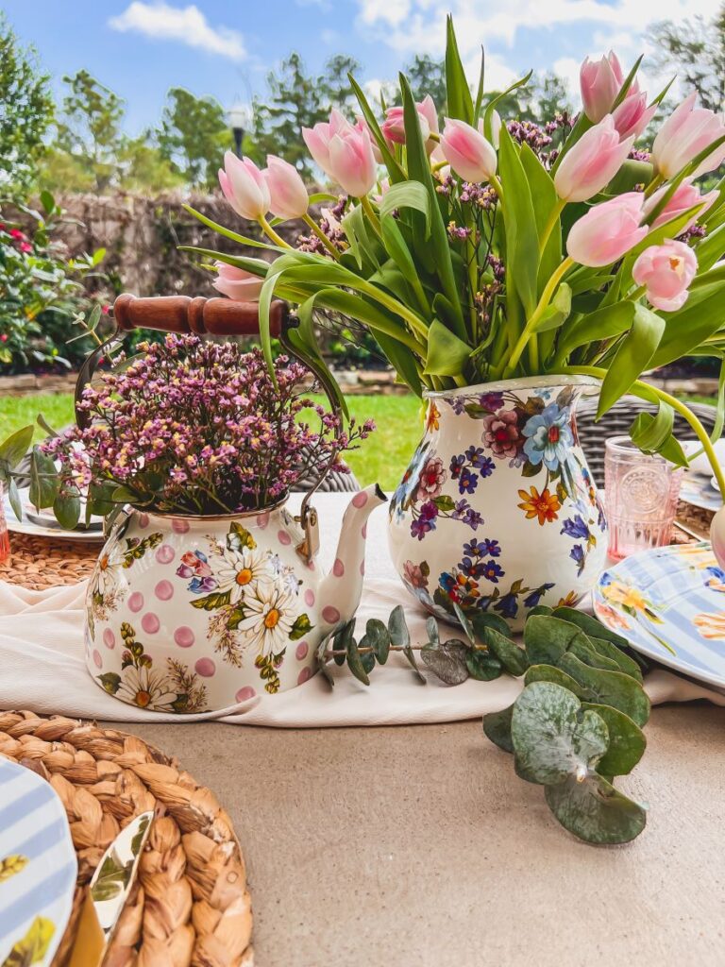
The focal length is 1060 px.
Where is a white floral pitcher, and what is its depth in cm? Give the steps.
Location: (498, 501)
Edges: (474, 612), (528, 378)
Apparent size = sqrt((528 - 474)**2 + (612 - 378)**2) = 240 px
True size ~ 18.6 cm
Depth = focal length * true size / apparent size = 1060 * 18.6 / 240 = 82.2 cm
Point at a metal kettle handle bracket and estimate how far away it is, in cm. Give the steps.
Location: (214, 325)
Edges: (126, 292), (336, 458)
Apparent size = sqrt((336 - 126)**2 + (458 - 292)**2) = 268 px
True size ~ 19.5 cm
Depth = focal length * true size / apparent size = 1060 * 19.5 / 268 = 77.1 cm
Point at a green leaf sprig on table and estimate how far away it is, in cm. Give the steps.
Location: (549, 707)
Edges: (352, 619), (636, 762)
Apparent size = sqrt((636 - 352)**2 + (762 - 619)**2) = 318 px
True size ~ 20.0 cm
Depth = focal length * true size / apparent size = 1060 * 20.0 / 318 = 66.7 cm
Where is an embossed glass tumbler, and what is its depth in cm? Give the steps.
Location: (638, 498)
Edges: (628, 436), (642, 550)
Apparent size = sqrt((642 - 628)**2 + (550 - 436)**2) = 115 px
True size ~ 11.1 cm
Depth = focal length * true size / apparent size = 1060 * 11.1 / 115 = 102.3 cm
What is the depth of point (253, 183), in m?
0.767
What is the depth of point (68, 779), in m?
0.644
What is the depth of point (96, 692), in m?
0.750
